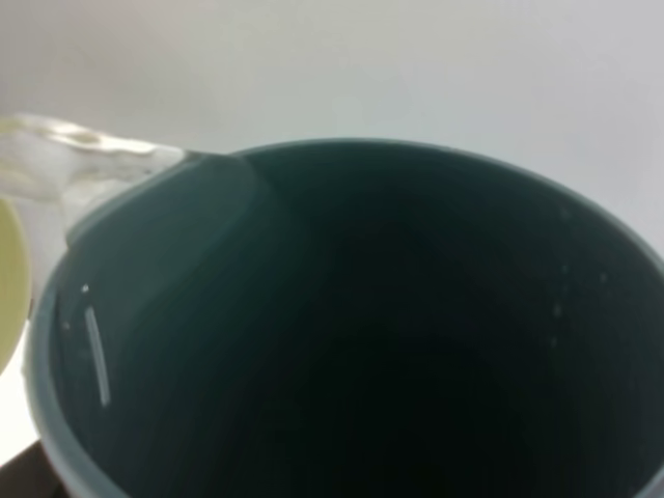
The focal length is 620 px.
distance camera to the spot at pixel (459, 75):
287 mm
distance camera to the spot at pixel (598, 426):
108 mm
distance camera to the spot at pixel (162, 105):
331 mm
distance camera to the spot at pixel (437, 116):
301 mm
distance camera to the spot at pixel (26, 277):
259 mm
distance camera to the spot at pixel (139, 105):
331 mm
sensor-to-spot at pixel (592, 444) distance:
110 mm
